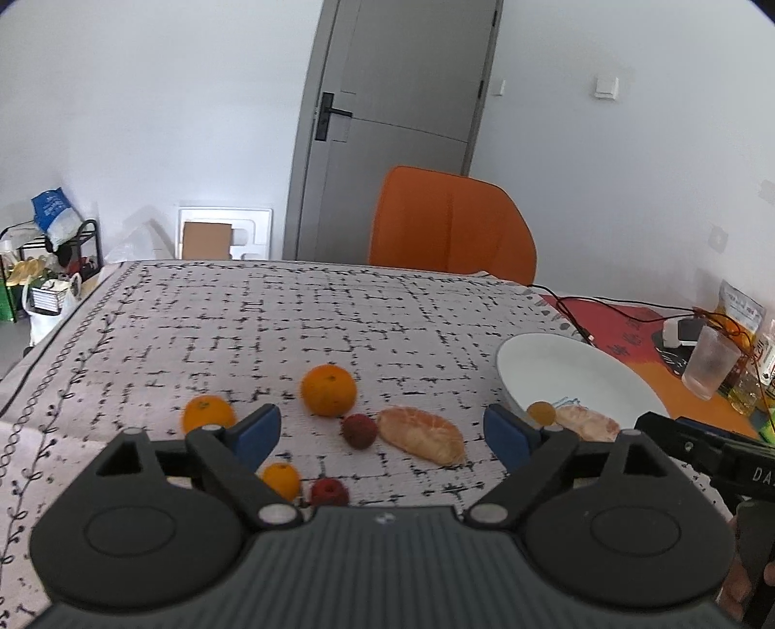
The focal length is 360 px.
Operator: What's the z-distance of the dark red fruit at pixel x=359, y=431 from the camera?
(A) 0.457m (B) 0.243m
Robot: B
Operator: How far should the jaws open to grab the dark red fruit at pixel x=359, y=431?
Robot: 0.026m
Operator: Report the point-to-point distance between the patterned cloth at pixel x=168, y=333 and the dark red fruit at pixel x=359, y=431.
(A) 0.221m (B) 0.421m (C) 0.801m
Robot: A
